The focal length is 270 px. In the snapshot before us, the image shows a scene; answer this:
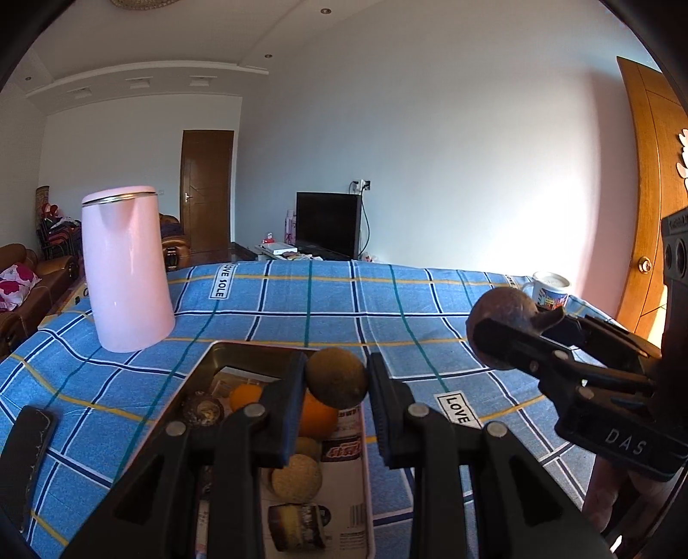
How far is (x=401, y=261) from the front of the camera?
163.4 cm

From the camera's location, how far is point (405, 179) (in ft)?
4.83

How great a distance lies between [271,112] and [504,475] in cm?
353.3

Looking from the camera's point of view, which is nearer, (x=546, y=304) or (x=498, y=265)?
(x=546, y=304)

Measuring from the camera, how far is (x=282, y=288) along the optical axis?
1.446 feet

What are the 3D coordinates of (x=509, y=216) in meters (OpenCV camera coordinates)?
(0.841, -0.381, 1.036)

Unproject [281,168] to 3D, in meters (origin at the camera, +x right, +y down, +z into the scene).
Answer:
(-0.606, -1.384, 2.611)

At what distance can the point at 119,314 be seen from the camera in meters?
0.26

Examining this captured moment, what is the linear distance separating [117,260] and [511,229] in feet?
4.61

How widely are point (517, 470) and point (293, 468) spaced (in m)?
0.12

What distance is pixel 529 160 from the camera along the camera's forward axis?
865 mm

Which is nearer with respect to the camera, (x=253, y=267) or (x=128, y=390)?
(x=128, y=390)

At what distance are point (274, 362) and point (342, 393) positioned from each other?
0.17 metres

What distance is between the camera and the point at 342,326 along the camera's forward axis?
0.39 m

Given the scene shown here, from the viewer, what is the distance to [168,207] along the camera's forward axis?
10.733 ft

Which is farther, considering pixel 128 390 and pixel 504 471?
pixel 128 390

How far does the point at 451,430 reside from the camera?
0.216 feet
